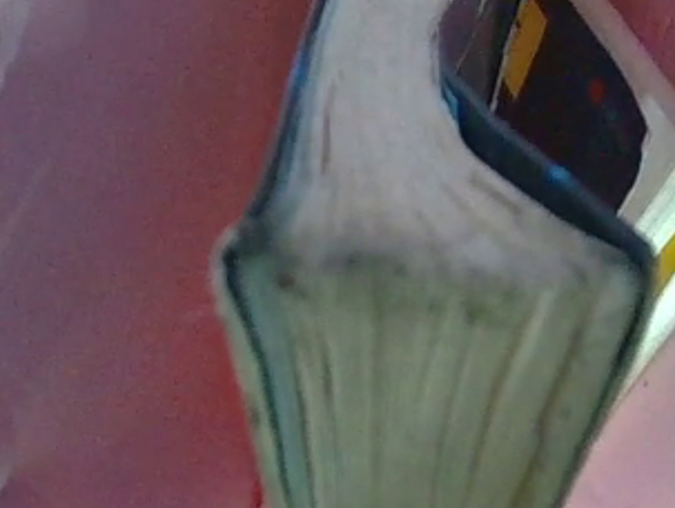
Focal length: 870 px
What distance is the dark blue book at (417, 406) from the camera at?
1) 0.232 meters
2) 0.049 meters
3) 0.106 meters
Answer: 2
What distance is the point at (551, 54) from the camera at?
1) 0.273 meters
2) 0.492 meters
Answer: 1
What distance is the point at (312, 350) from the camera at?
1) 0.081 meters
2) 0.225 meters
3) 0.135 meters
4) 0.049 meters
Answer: 4
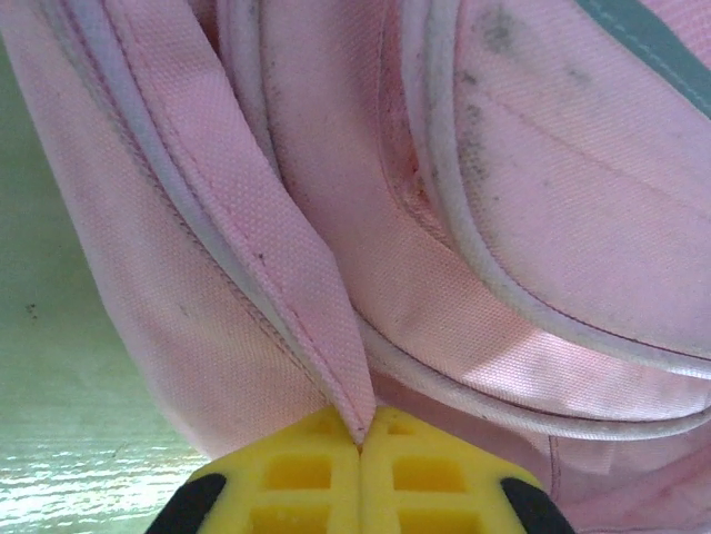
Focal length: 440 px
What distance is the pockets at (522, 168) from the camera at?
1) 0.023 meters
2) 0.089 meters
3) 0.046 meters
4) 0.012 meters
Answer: 2
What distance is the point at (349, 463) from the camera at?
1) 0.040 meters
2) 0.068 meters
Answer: 2
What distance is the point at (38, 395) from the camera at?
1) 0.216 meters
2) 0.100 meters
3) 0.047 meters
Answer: 2
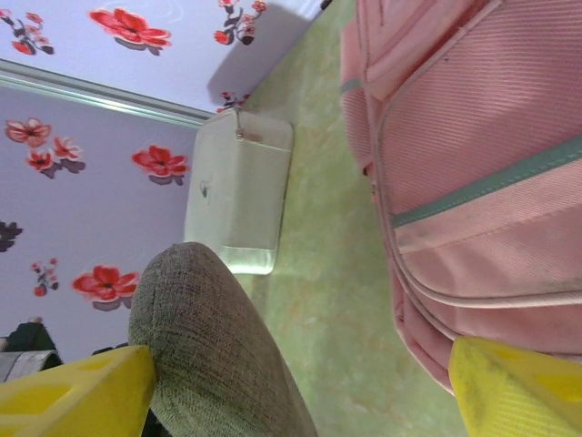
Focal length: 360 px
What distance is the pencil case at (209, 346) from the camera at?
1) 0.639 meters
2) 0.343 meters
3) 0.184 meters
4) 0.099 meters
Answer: 4
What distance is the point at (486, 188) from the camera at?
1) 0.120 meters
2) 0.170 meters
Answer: 2
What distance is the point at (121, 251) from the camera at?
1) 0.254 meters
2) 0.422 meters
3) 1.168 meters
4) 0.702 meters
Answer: 4
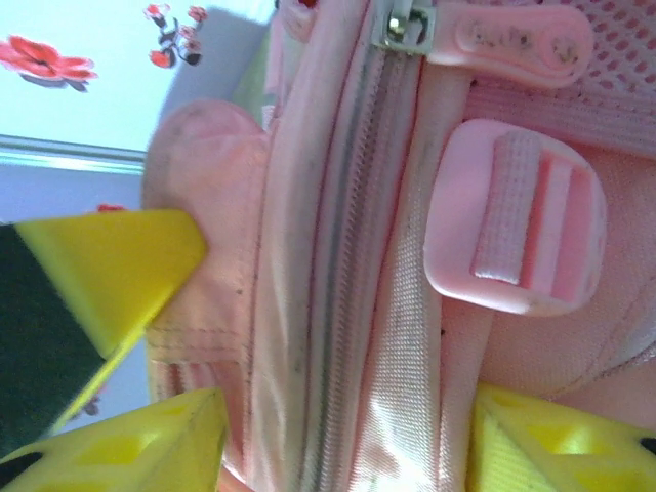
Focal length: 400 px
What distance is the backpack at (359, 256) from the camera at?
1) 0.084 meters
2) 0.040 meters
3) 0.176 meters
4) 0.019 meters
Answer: 1
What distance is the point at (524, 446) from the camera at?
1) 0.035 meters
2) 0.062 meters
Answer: 2
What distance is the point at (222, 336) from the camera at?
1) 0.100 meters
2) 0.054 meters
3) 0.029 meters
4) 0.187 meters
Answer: 1
